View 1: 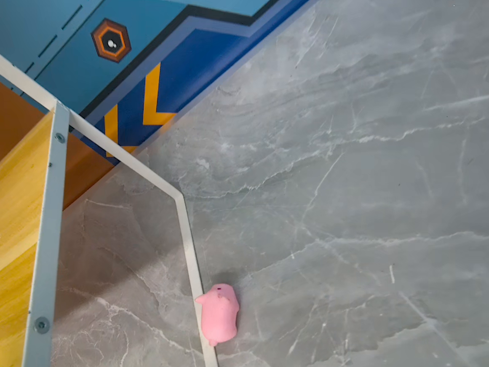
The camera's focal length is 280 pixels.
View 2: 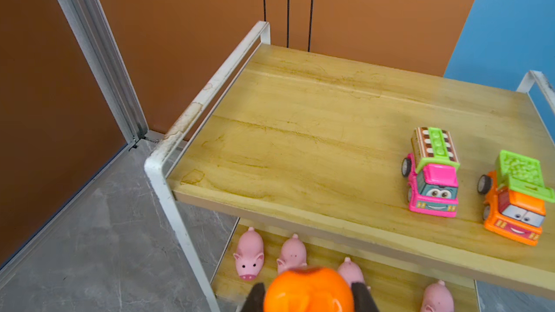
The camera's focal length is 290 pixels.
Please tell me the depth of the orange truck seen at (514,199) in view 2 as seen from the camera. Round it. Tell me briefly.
From the lens, the orange truck seen at (514,199) in view 2 is about 17 cm away.

